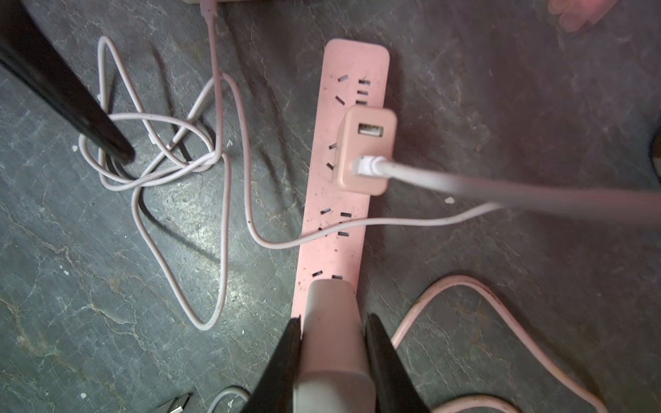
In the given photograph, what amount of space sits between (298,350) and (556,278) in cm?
23.5

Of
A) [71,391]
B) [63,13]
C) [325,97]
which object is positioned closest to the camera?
[325,97]

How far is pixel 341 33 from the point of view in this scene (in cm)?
17.9

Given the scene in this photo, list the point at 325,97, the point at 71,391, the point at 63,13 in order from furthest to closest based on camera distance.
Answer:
1. the point at 71,391
2. the point at 63,13
3. the point at 325,97

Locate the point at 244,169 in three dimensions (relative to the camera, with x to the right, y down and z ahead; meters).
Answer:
(-0.060, -0.022, 0.171)

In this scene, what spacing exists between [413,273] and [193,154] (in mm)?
201

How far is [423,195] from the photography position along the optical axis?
0.189 metres

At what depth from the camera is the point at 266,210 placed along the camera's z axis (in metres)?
0.189

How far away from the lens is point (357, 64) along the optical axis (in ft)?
0.507

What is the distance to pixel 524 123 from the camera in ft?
0.608

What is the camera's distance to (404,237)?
19.1cm

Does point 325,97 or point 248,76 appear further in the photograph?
point 248,76

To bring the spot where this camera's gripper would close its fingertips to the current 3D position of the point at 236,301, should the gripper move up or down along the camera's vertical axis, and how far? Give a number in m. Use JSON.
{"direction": "down", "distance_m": 0.027}

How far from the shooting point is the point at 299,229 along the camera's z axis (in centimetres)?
19.1

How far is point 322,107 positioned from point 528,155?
171 millimetres

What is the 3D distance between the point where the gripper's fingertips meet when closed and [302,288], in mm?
72

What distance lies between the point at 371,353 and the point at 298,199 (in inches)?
5.08

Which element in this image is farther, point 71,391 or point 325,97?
point 71,391

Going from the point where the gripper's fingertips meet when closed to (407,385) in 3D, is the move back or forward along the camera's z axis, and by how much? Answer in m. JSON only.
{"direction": "back", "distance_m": 0.037}

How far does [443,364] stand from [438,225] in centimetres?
11.4

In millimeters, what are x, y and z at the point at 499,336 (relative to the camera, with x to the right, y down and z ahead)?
(148, 107, 198)

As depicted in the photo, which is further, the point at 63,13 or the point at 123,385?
the point at 123,385

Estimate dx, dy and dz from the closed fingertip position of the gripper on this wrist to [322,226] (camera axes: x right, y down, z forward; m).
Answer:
(-0.004, -0.035, 0.066)

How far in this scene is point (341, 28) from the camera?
0.586 ft

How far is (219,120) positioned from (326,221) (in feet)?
0.322

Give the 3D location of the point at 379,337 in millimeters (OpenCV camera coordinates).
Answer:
(18, 42, 77)

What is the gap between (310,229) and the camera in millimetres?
162
